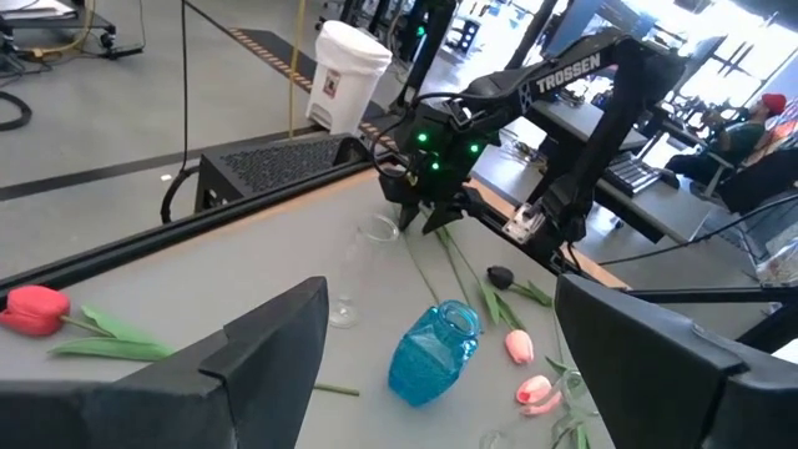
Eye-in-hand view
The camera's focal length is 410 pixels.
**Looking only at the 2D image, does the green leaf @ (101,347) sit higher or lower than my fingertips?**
lower

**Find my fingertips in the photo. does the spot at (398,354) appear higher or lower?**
lower

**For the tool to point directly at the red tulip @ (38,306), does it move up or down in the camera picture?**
down

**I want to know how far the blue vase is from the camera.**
0.391 m

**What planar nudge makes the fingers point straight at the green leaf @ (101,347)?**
0.281 m left, then 0.167 m down

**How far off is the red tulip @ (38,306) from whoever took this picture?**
0.348 m

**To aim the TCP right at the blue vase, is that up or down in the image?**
down

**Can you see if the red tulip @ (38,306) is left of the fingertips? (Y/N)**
Y

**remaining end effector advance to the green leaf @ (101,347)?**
0.204 m

